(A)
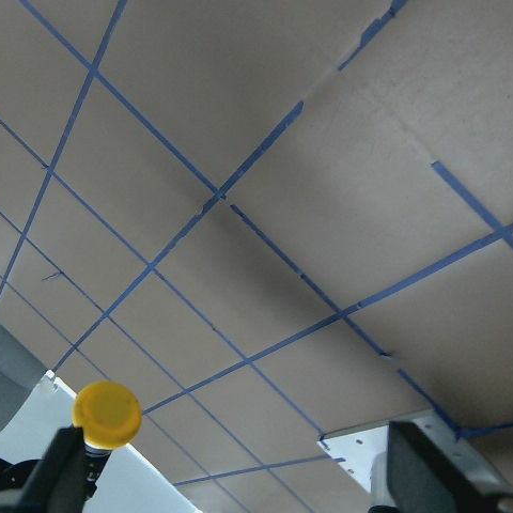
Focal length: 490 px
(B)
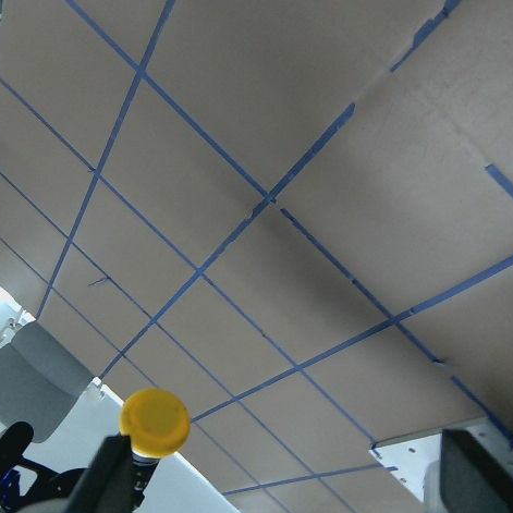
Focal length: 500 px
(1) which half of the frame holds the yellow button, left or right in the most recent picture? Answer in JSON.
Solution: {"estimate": "left"}
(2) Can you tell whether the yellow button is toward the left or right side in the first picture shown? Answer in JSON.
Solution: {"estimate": "left"}
